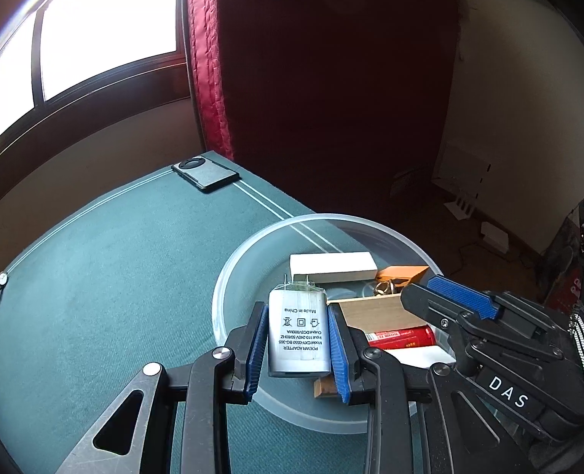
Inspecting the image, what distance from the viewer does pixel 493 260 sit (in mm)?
1168

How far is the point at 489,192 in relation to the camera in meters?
1.315

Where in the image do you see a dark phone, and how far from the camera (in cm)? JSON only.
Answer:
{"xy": [205, 174], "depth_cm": 39.6}

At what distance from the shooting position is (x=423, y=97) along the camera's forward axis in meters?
0.909

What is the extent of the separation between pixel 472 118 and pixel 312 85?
1552 mm

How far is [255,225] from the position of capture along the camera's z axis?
306 millimetres

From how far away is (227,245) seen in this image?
0.905 ft

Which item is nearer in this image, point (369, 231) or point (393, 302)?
point (393, 302)

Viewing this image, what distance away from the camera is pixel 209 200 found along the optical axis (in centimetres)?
34.7

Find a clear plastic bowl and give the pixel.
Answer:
(226,286)

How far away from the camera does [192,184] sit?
382 mm

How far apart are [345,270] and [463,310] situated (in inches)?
5.43

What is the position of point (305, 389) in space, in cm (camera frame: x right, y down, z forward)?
(1.0, 12.0, 15.6)

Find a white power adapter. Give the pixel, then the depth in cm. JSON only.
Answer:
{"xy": [298, 336], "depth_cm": 10.0}

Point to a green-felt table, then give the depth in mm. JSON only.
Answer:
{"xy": [104, 293], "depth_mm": 206}

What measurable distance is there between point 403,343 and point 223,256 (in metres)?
0.207

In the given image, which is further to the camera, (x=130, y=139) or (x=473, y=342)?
(x=130, y=139)

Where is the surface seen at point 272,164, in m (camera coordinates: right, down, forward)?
(-0.045, -0.169, 0.527)

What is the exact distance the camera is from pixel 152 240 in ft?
0.906

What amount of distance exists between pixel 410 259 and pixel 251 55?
1.463 feet

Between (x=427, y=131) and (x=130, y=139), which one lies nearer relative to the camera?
(x=130, y=139)
